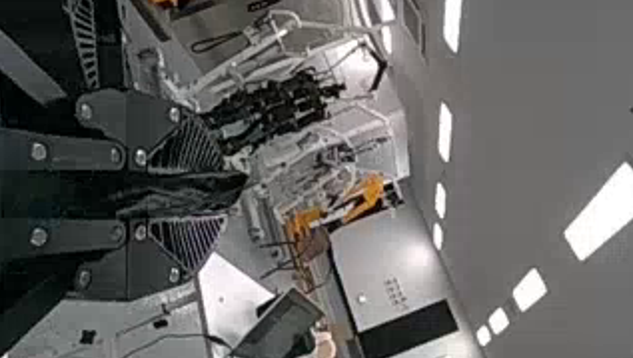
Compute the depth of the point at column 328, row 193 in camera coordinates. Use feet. 19
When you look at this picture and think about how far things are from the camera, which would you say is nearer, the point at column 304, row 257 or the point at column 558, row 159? point at column 558, row 159
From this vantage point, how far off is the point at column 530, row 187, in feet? 13
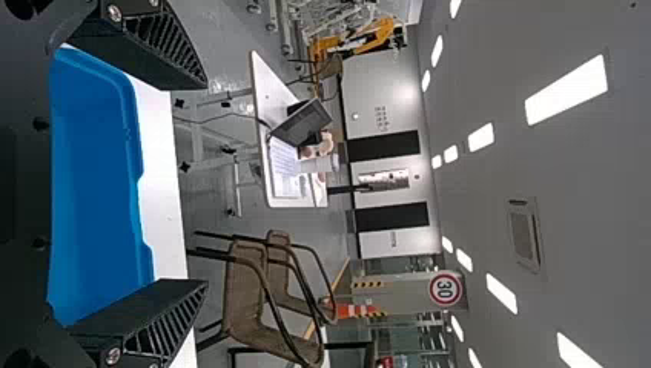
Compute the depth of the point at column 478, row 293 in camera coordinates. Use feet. 21
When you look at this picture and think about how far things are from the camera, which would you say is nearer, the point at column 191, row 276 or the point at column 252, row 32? point at column 191, row 276
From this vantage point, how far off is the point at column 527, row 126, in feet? 12
